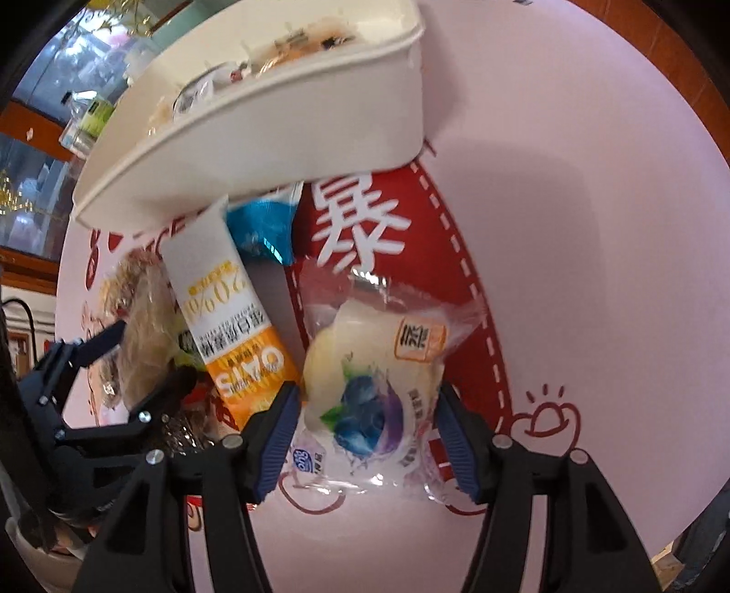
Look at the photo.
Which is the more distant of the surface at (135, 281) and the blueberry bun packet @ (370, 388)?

surface at (135, 281)

